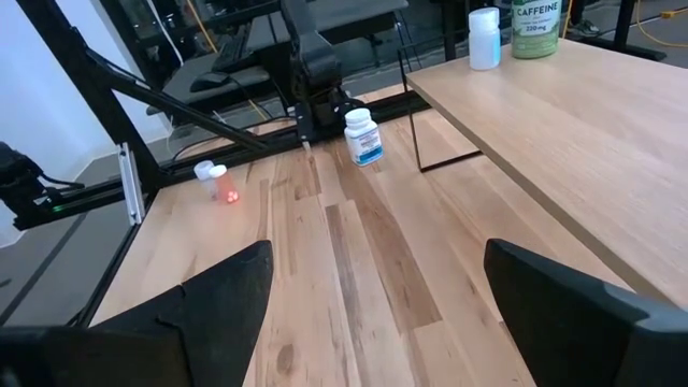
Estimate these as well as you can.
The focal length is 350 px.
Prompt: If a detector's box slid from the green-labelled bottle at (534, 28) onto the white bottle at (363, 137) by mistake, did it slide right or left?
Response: left

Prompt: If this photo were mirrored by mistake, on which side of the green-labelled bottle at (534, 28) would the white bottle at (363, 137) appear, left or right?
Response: right

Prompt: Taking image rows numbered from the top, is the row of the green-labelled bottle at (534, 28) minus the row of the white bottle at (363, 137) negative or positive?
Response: negative

